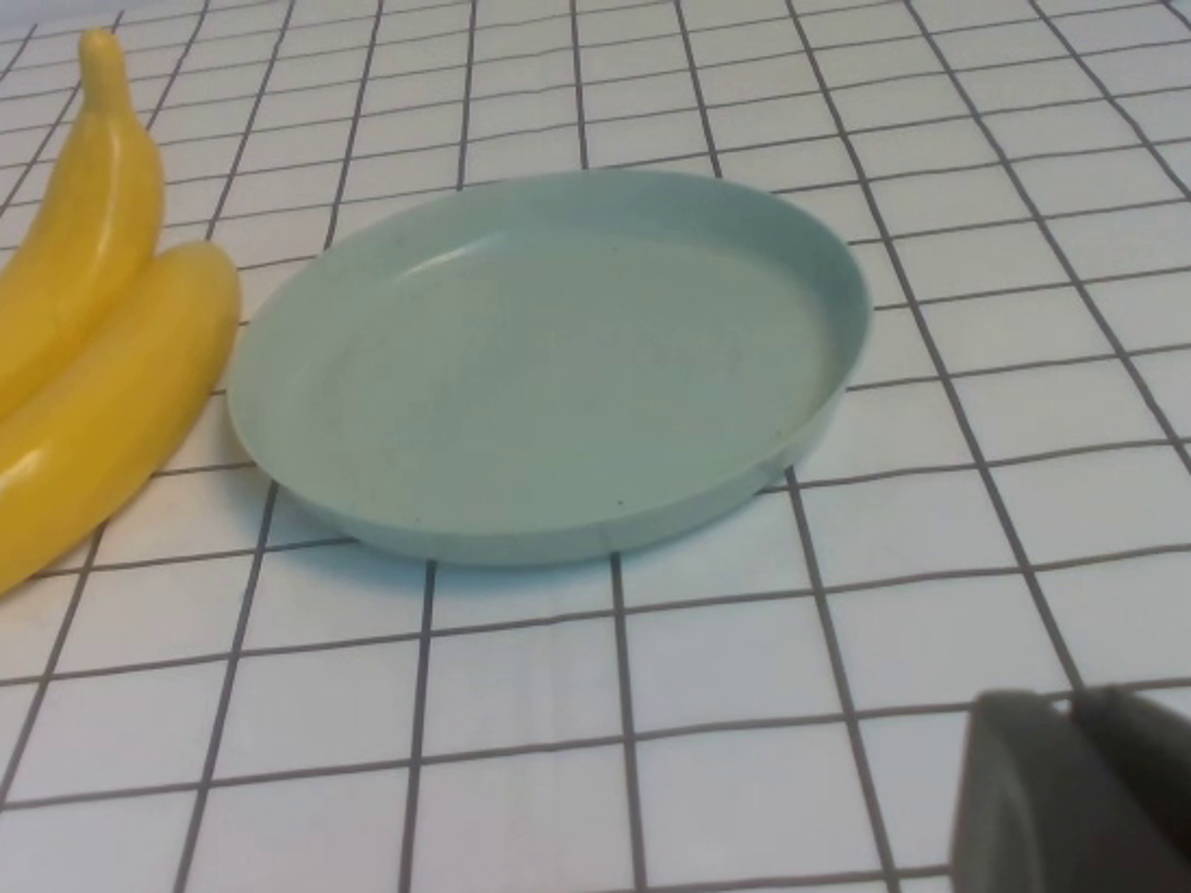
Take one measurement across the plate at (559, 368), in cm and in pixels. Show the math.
Real size: about 18.4 cm
Edges: (234, 417), (867, 320)
Size in pixels = sqrt((867 - 234)^2 + (417 - 320)^2) = 640 px
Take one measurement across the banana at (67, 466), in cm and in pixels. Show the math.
Real size: about 3.7 cm
Edges: (18, 410), (108, 513)
Size in pixels = sqrt((108 - 18)^2 + (513 - 410)^2) = 137 px
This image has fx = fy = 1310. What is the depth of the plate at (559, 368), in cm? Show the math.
Depth = focal length * real size / size in pixels = 1310 * 18.4 / 640 = 37.7 cm
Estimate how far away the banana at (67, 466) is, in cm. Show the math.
Depth = focal length * real size / size in pixels = 1310 * 3.7 / 137 = 35.4 cm
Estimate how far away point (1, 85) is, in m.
0.659
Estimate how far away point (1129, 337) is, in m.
0.381
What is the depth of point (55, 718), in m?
0.319
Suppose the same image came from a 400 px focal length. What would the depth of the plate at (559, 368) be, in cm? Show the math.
Depth = focal length * real size / size in pixels = 400 * 18.4 / 640 = 11.5 cm
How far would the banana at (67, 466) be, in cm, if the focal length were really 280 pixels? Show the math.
Depth = focal length * real size / size in pixels = 280 * 3.7 / 137 = 7.6 cm
